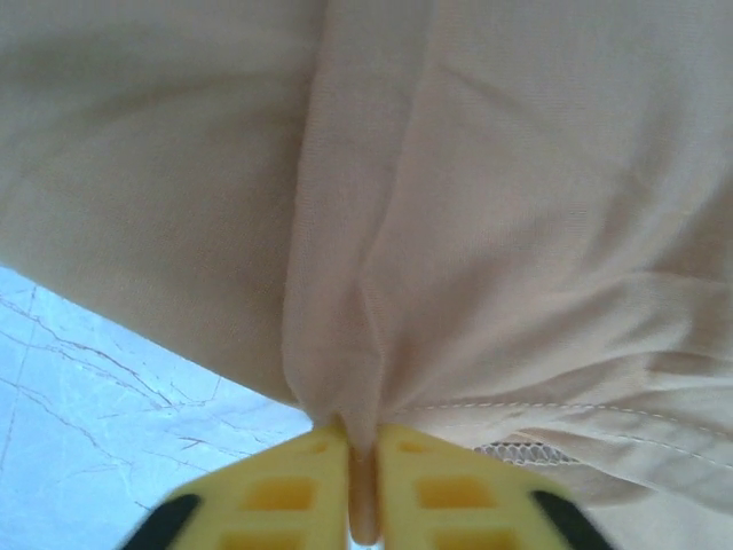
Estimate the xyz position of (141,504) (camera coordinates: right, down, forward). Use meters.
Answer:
(-0.060, 0.062, 0.121)

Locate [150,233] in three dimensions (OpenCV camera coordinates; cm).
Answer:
(-4.0, -0.8, 8.6)

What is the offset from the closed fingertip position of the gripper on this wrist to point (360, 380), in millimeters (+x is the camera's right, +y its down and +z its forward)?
(-1, -14, 0)

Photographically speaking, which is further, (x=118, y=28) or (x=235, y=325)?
(x=235, y=325)

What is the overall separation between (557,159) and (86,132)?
89mm

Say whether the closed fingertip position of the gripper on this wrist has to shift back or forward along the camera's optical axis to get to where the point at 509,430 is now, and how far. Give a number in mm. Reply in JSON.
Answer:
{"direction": "forward", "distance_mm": 26}

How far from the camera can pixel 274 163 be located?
0.09 meters

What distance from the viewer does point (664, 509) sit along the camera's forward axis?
15.5 centimetres

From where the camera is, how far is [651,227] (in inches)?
3.97

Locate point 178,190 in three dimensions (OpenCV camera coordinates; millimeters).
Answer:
(-34, -16, 84)

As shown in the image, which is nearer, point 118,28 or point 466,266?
point 118,28

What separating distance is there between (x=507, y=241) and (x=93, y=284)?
84 mm

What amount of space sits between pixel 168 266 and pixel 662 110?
10.3cm

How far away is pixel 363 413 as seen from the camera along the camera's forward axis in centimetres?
8.6

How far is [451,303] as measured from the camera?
99mm

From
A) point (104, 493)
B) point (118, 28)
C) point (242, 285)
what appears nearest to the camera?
point (118, 28)

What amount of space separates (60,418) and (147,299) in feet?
0.14

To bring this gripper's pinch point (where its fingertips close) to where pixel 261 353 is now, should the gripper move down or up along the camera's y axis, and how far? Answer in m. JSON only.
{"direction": "up", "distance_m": 0.018}

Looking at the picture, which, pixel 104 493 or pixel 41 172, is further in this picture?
pixel 104 493

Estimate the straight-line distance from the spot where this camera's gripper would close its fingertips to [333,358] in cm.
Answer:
1.9

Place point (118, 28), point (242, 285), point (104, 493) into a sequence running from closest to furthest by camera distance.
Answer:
1. point (118, 28)
2. point (242, 285)
3. point (104, 493)

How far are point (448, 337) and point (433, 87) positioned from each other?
0.05m

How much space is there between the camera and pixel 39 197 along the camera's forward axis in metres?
0.08

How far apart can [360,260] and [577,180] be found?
48 mm

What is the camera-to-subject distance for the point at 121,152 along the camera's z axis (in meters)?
0.08

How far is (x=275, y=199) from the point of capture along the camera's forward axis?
0.288ft

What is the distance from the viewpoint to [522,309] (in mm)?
104
